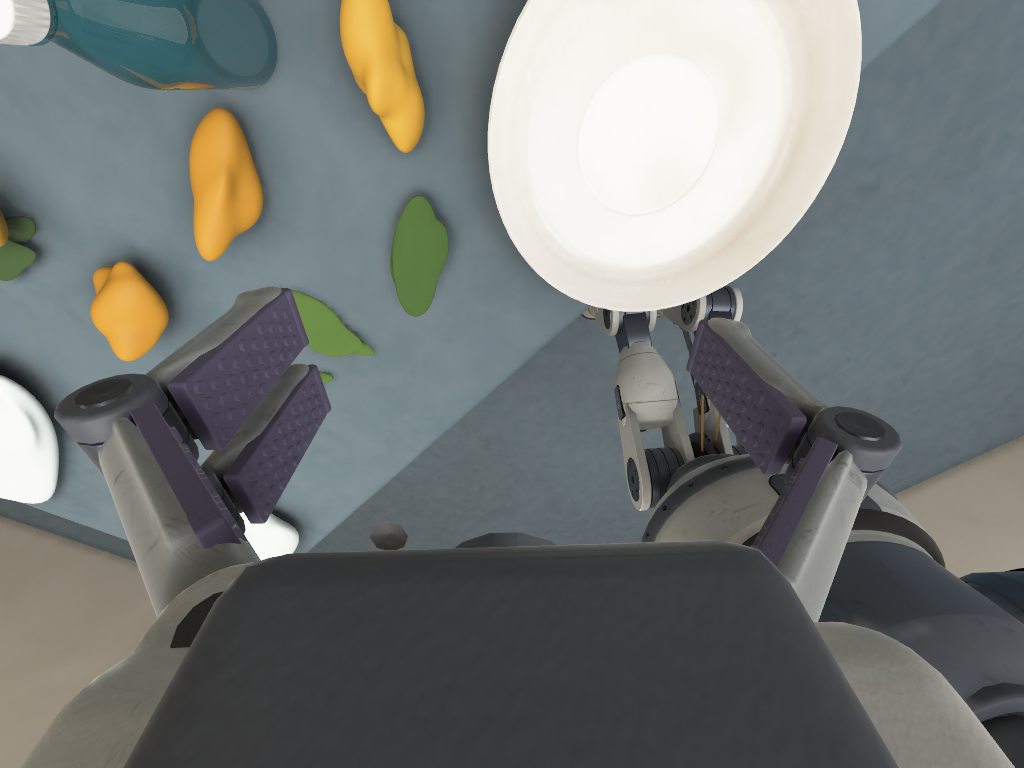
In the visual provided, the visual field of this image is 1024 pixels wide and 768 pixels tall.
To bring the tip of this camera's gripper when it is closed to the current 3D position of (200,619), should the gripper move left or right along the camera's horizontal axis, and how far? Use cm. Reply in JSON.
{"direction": "left", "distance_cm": 3.0}

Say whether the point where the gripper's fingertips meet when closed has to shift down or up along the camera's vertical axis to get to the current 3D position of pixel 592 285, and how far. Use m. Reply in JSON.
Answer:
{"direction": "up", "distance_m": 0.079}

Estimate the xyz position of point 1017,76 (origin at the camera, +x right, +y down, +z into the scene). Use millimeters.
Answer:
(1167, -710, 956)

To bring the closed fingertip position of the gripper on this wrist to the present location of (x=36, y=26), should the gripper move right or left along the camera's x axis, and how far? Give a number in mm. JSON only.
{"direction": "left", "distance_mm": 182}

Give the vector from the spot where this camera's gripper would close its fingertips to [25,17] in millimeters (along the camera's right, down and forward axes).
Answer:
(-181, -127, 24)

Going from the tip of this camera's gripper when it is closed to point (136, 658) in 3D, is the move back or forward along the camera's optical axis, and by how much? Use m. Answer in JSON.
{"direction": "back", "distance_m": 0.093}

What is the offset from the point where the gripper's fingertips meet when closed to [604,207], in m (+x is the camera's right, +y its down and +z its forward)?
(0.085, -0.146, 0.236)

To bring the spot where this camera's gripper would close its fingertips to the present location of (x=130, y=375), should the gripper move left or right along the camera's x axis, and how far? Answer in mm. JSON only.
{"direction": "left", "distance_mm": 72}

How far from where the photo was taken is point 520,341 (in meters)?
0.455

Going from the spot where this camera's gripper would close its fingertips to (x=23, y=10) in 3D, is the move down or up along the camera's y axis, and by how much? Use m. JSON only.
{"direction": "up", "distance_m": 0.128}

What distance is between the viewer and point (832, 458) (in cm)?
8.5

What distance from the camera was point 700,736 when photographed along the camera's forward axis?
16 mm

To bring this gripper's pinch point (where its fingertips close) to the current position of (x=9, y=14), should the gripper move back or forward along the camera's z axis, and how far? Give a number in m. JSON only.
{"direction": "forward", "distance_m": 0.019}

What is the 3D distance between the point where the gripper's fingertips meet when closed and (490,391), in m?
0.367

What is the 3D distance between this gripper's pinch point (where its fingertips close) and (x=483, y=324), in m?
0.315

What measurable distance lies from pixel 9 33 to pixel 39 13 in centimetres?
1.4

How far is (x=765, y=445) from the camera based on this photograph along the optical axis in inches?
3.83

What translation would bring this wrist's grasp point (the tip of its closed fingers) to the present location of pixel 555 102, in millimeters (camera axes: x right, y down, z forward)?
(36, -204, 185)

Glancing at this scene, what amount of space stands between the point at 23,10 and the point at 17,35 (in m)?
0.010
